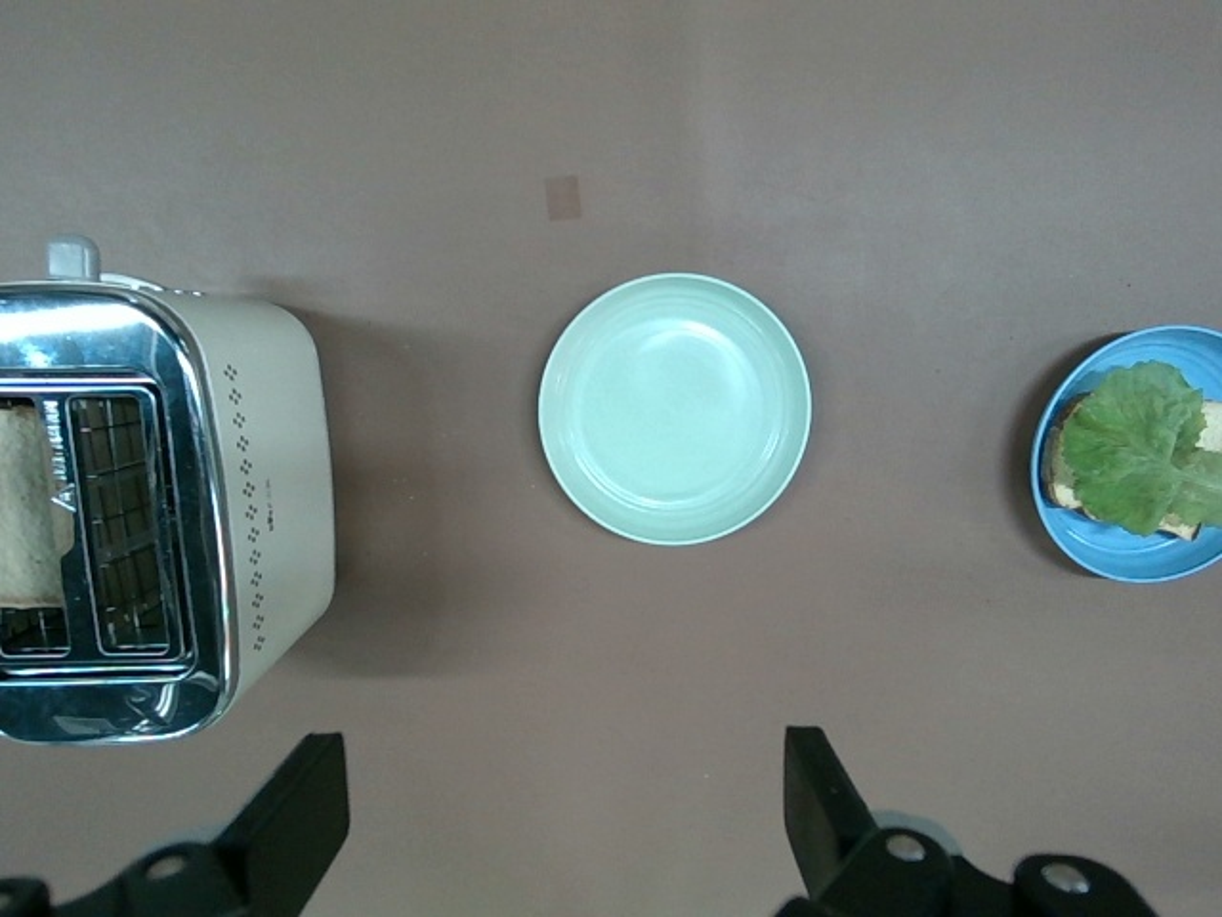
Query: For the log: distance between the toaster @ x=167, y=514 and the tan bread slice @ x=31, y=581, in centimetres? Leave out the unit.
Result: 8.0
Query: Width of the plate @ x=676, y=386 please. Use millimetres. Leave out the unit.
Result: 199
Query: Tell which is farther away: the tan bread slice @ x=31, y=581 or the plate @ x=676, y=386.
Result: plate
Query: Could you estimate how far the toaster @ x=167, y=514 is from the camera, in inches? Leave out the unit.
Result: 15.1
